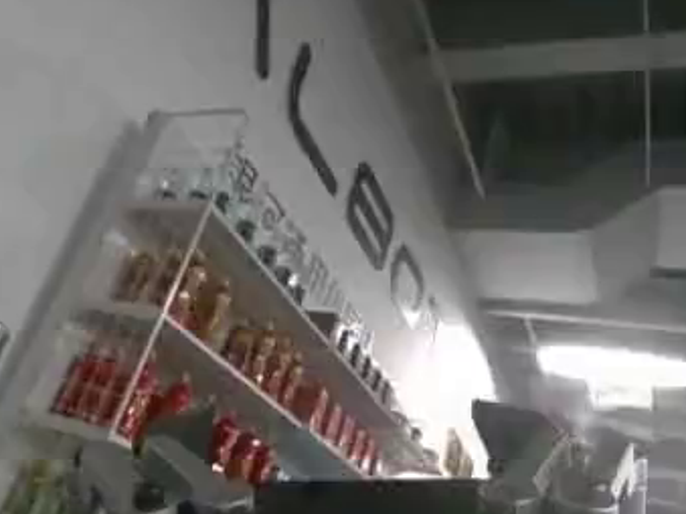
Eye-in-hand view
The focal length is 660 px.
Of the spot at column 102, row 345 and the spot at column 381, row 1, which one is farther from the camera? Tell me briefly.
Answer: The spot at column 381, row 1 is farther.
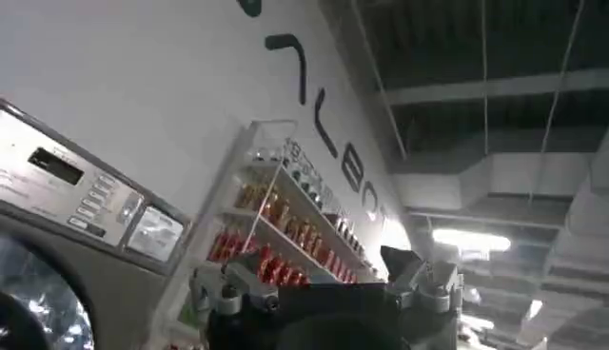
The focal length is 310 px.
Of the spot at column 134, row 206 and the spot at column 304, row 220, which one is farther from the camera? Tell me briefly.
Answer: The spot at column 304, row 220 is farther.
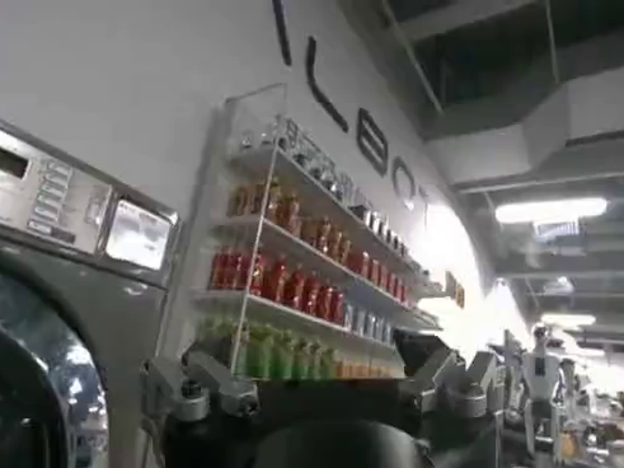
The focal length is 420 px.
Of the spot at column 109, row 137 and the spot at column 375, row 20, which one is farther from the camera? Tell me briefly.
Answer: The spot at column 375, row 20 is farther.
